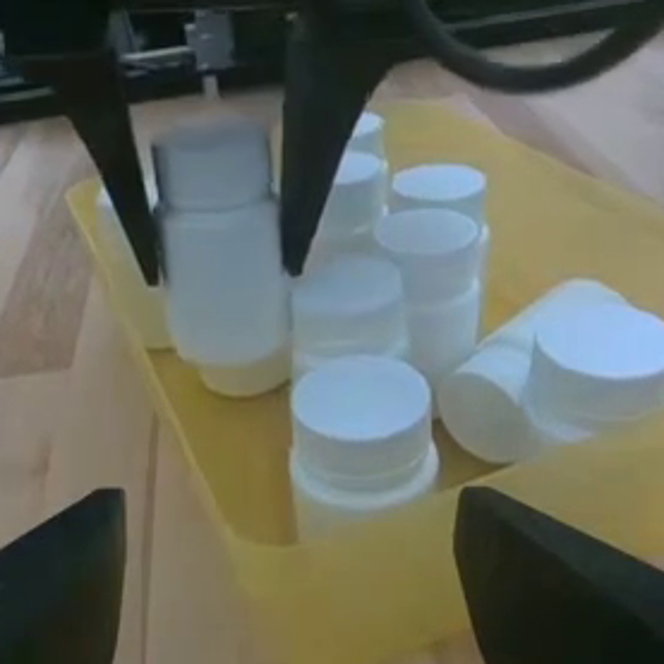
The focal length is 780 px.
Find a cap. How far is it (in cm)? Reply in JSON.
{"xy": [207, 154], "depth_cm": 22.4}
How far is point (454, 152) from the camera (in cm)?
37.1
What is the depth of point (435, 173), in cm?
30.0
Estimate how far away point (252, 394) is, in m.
0.316
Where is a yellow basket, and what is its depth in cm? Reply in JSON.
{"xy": [351, 593], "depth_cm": 19.0}
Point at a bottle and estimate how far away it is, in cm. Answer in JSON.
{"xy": [219, 212], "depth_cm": 23.0}
